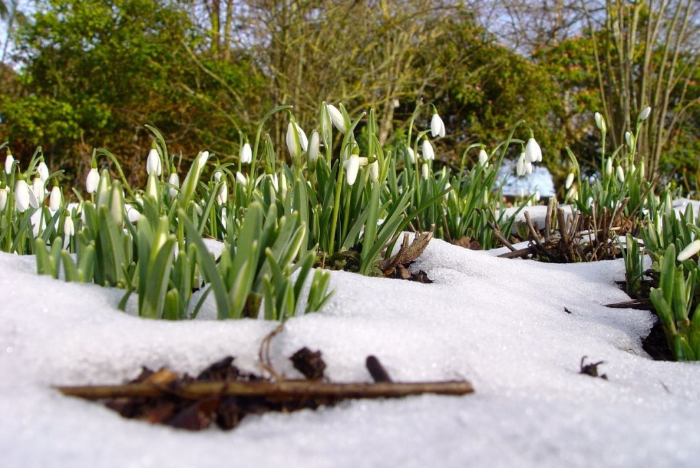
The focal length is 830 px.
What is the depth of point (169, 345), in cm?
37.4
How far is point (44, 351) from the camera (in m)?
0.365
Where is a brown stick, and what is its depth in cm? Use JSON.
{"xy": [274, 389], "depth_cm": 35.0}
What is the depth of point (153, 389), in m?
0.345
